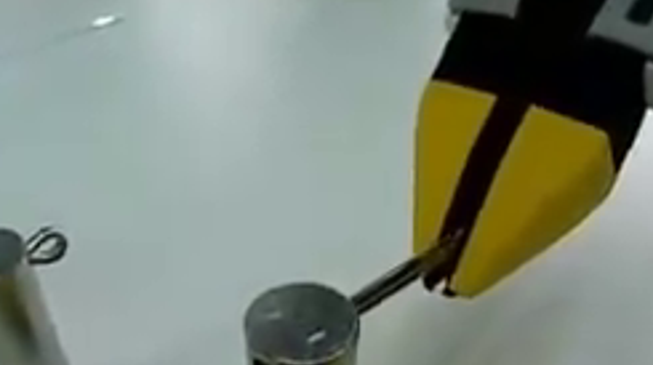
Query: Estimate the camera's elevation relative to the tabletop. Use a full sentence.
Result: The camera is 5 inches above the tabletop.
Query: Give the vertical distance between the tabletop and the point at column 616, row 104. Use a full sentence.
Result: The point at column 616, row 104 is 4 inches above the tabletop.
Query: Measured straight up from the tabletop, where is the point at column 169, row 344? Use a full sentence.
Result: Relative to the tabletop, the height of the point at column 169, row 344 is 0 inches.
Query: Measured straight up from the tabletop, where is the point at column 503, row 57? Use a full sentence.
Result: The point at column 503, row 57 is 4 inches above the tabletop.
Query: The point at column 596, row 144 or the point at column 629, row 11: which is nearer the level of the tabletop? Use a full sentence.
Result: Of the point at column 596, row 144 and the point at column 629, row 11, the point at column 596, row 144 is lower.
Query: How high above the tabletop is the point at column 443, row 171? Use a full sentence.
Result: Measured up from the tabletop, the point at column 443, row 171 is at 3 inches.
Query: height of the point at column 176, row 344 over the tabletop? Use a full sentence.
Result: Relative to the tabletop, the height of the point at column 176, row 344 is 0 inches.
